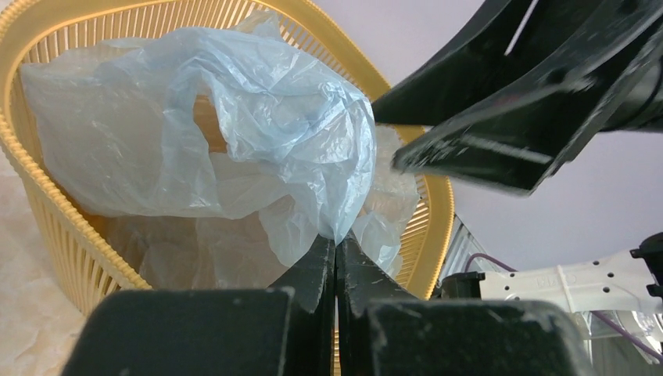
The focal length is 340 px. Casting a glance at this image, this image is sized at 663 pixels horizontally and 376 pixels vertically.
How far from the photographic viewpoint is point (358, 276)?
8.8 centimetres

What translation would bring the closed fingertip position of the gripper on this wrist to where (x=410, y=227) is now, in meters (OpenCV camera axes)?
(0.061, 0.013, 0.131)

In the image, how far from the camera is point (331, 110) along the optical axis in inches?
5.18

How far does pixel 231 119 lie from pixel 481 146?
123 mm

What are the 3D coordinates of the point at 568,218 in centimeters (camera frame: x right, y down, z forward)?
(48.0, 6.2, 69.4)

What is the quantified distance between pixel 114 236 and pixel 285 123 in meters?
0.252

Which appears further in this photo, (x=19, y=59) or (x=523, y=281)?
(x=523, y=281)

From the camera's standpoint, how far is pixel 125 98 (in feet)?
0.529

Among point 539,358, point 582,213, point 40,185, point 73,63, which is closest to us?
point 539,358

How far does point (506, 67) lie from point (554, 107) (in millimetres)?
48

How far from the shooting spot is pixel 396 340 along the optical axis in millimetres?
31

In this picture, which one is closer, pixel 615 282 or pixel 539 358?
pixel 539 358

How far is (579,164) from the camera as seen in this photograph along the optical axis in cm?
63.7

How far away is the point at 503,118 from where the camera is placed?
0.165 metres

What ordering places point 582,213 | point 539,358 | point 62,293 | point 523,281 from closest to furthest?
point 539,358, point 62,293, point 523,281, point 582,213

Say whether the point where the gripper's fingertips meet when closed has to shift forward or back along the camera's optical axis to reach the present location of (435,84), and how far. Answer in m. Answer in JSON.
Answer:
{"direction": "forward", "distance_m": 0.048}

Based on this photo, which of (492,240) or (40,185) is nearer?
(40,185)

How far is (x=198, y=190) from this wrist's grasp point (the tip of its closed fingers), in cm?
7.3

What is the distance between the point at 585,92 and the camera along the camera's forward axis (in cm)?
15.2

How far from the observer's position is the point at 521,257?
0.793m

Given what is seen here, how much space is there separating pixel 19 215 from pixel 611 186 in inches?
34.84

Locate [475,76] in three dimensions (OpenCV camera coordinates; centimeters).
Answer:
(8.3, -6.7, 20.0)

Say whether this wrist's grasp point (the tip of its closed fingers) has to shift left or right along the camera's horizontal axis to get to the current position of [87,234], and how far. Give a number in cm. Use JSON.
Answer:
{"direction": "left", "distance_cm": 8.9}

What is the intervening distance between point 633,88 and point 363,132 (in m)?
0.135

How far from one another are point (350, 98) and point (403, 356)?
0.113 metres

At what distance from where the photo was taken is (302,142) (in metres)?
0.130

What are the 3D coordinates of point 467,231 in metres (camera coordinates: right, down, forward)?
(0.324, 0.107, 0.836)
